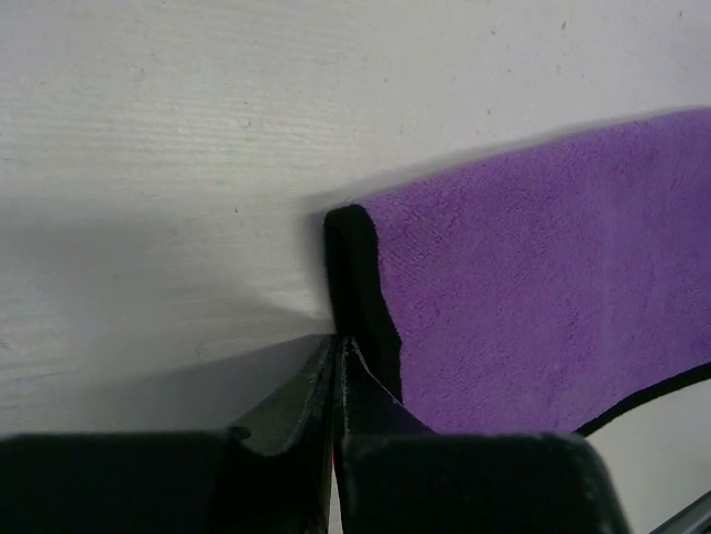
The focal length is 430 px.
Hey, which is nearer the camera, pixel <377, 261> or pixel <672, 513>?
pixel <377, 261>
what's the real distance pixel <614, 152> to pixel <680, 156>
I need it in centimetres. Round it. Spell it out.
six centimetres
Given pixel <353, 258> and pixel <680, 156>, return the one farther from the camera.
pixel <680, 156>
